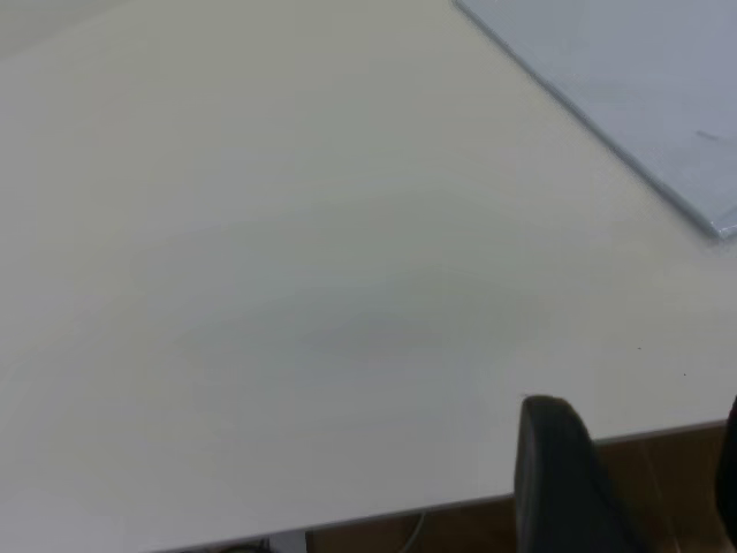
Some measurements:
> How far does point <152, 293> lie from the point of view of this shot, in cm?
About 53.2 cm.
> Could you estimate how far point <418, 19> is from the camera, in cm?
About 62.8 cm.
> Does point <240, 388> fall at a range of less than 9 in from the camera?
Nope.
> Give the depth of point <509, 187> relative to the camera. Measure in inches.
About 21.5 in.
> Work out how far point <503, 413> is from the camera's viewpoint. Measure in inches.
About 18.6 in.
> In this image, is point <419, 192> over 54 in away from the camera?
Nope.
